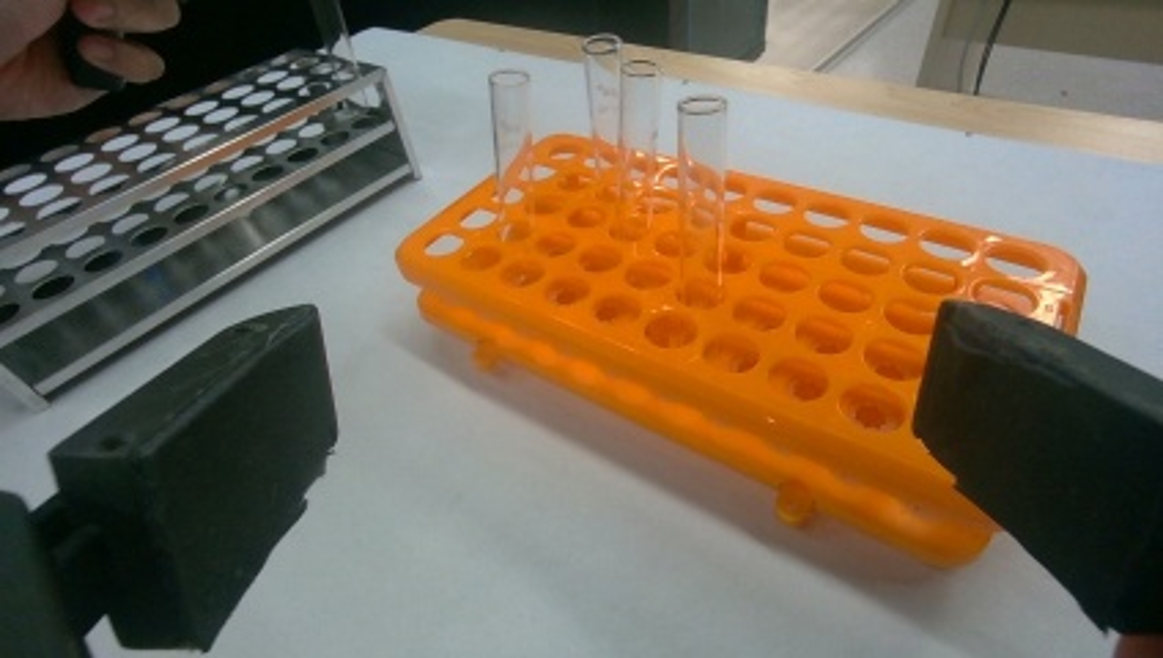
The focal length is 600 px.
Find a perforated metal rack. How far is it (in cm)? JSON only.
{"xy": [144, 239], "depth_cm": 30.6}
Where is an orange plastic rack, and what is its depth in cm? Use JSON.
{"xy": [769, 371], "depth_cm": 18.7}
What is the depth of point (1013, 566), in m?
0.185
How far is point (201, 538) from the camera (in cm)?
6.1
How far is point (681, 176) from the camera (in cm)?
19.3
